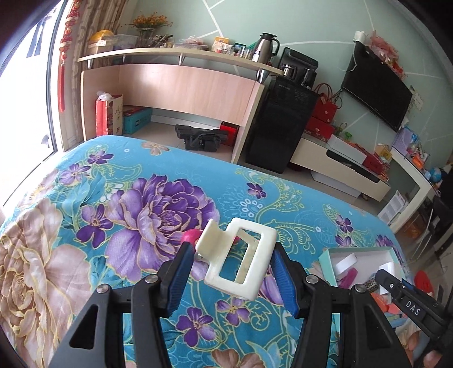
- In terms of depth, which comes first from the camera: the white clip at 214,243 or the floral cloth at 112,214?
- the white clip
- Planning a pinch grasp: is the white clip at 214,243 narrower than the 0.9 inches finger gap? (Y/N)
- N
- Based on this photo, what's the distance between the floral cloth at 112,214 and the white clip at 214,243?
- About 21.3 centimeters, straight-line.
